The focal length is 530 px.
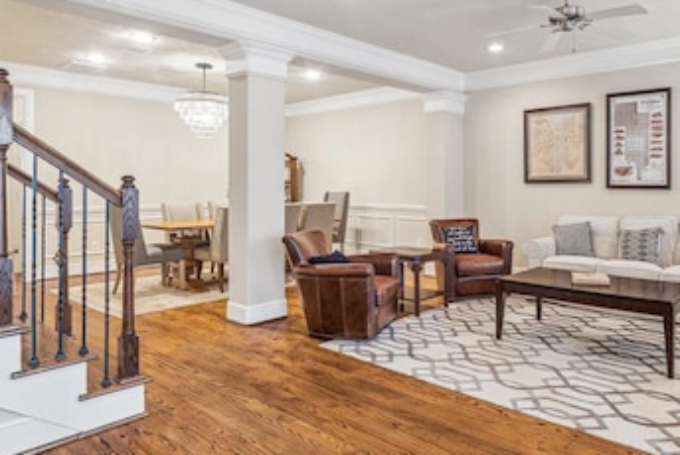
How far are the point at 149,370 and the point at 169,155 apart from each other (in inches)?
214

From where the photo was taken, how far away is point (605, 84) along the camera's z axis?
5299 mm

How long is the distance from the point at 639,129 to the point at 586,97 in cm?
73

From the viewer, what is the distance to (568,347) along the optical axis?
12.3ft

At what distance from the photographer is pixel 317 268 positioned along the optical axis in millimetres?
4366

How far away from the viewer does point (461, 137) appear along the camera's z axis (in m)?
6.84

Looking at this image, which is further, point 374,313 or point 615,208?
point 615,208

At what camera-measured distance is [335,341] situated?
4.33m

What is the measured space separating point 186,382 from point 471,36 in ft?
12.5

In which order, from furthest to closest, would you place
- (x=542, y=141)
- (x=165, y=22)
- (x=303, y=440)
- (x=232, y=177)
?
1. (x=542, y=141)
2. (x=232, y=177)
3. (x=165, y=22)
4. (x=303, y=440)

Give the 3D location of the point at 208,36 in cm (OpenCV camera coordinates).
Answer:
(-103, -158, 453)

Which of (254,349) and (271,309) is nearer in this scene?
(254,349)

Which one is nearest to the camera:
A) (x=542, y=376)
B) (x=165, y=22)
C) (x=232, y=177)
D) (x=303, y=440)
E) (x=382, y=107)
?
(x=303, y=440)

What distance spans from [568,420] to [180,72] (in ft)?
20.7

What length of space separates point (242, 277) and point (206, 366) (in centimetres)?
119

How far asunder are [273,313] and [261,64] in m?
2.23

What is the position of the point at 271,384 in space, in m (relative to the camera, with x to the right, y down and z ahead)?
(-0.38, 0.96, 3.49)

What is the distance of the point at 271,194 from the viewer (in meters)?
4.97

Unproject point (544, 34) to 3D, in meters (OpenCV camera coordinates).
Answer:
(1.98, -1.88, 4.75)

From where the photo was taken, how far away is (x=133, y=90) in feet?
26.9

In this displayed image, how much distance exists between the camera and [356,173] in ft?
28.2

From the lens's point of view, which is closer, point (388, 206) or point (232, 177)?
point (232, 177)

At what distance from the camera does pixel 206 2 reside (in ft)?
14.1
